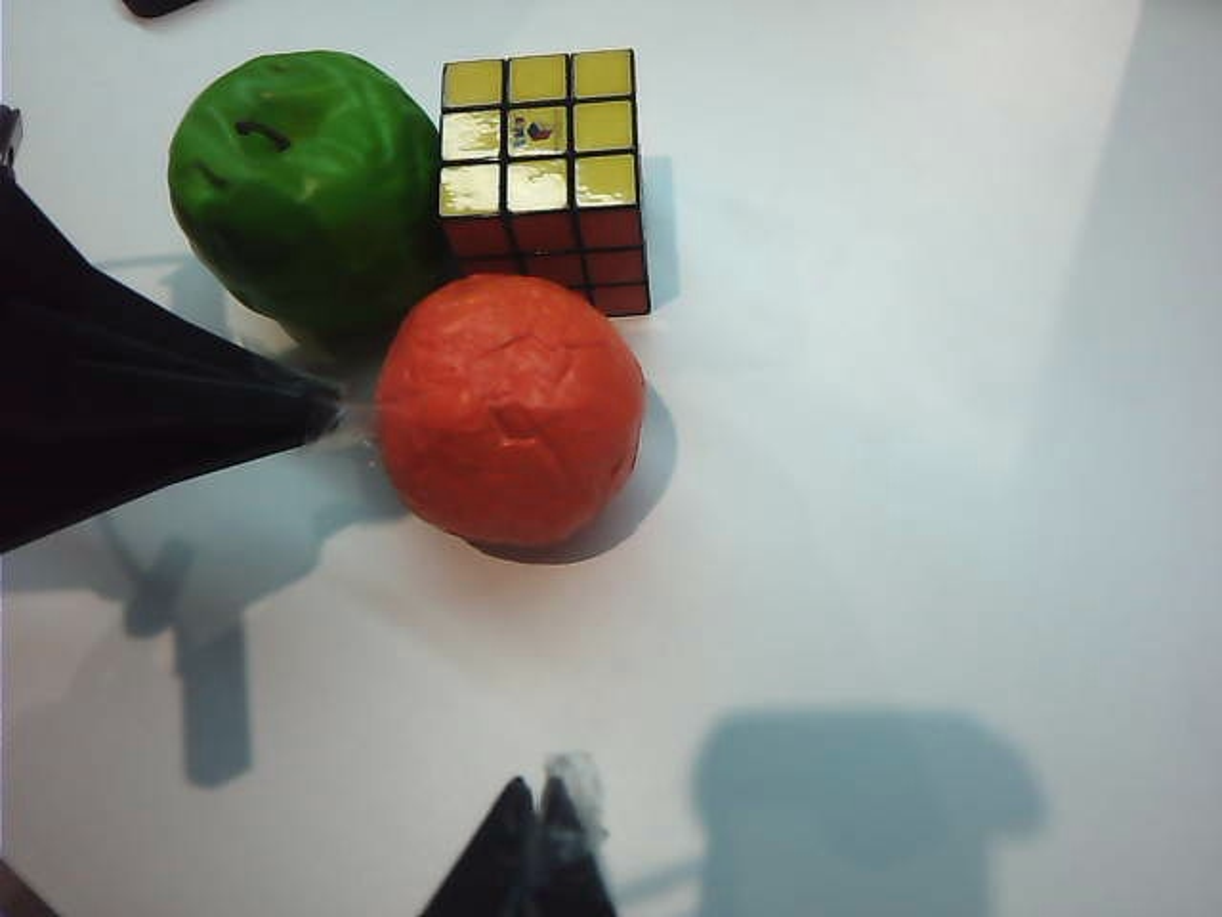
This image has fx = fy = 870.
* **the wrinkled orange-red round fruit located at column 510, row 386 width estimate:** 6.6 cm
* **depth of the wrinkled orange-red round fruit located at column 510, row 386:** 20.4 cm
